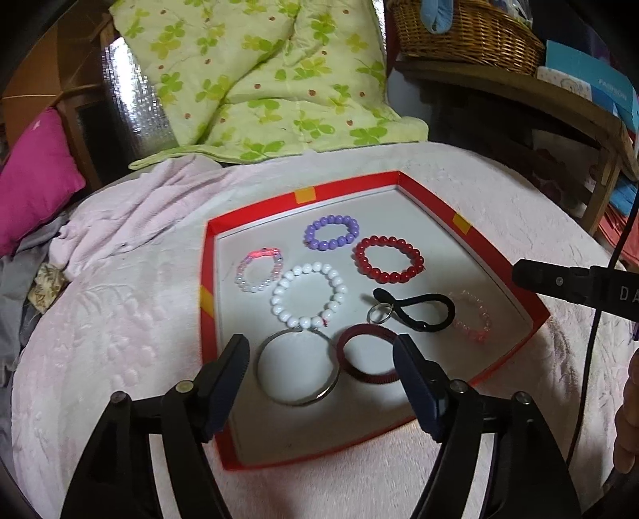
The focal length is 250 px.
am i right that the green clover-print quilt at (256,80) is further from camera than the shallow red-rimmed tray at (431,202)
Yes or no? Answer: yes
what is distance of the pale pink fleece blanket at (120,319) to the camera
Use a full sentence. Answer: The distance from the camera to the pale pink fleece blanket at (120,319) is 21.3 centimetres.
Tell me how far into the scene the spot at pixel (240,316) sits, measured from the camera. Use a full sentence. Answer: The distance between the lens and the spot at pixel (240,316) is 20.2 centimetres.
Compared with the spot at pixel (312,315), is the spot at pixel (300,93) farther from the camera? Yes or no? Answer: yes
